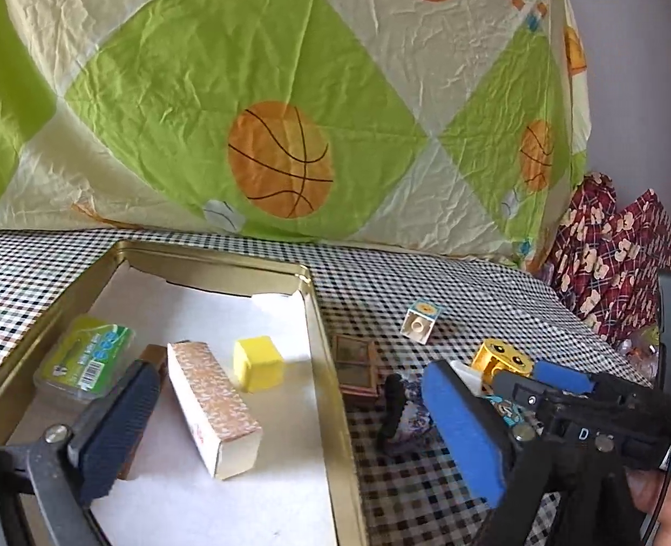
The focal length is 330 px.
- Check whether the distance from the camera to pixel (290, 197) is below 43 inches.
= Yes
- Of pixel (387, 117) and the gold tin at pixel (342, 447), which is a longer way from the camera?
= pixel (387, 117)
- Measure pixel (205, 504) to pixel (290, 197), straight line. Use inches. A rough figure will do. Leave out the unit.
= 15
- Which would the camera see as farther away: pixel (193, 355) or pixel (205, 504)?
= pixel (193, 355)
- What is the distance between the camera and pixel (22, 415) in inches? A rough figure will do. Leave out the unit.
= 5
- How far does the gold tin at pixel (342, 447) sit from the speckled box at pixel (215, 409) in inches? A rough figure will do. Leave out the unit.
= 3
